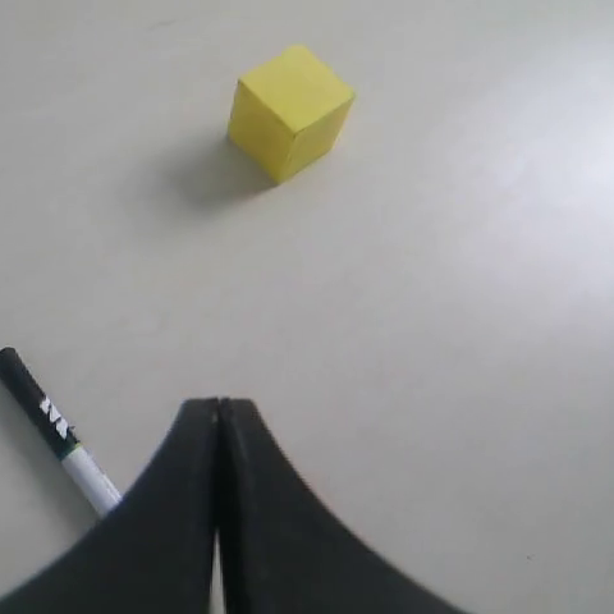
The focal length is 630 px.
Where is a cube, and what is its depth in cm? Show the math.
Pixel: (293, 111)
Endpoints: (246, 154), (330, 68)
Span in the image = √((330 − 246)² + (154 − 68)²) = 120 px
True span ≈ 8.6 cm
Distance = focal length × true span ÷ span in the image = 630 × 8.6 ÷ 120 = 45.1 cm
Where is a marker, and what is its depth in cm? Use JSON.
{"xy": [47, 415], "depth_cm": 37.0}
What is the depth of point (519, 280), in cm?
45.4
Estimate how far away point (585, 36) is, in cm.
58.6
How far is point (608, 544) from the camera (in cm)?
37.4
